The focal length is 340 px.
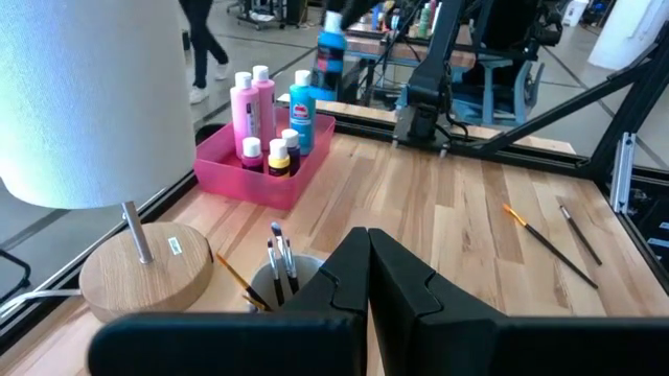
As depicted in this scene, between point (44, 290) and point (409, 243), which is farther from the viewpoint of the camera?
point (409, 243)

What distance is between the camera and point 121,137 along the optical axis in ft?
0.83

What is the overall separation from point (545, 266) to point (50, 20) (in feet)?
1.93

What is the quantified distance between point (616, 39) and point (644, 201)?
4.88 meters

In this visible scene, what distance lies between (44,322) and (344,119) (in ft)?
2.17

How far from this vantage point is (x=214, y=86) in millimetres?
3481

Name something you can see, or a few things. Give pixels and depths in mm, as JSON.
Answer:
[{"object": "tool stand taller pink bottles", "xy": [248, 107], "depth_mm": 599}]

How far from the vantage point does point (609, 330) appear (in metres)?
0.03

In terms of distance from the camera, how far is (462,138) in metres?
0.77

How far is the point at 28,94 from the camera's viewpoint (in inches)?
8.41

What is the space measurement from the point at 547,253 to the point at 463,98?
1.73 meters

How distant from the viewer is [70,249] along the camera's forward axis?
158.5 cm

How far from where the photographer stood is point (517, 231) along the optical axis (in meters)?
0.55

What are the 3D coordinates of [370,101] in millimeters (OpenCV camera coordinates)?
(269, -704, 2677)

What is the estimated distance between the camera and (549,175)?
0.70 m

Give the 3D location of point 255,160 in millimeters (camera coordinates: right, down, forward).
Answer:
(-128, -48, 537)

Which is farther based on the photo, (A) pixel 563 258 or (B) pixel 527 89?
(B) pixel 527 89

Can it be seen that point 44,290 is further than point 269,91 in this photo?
No
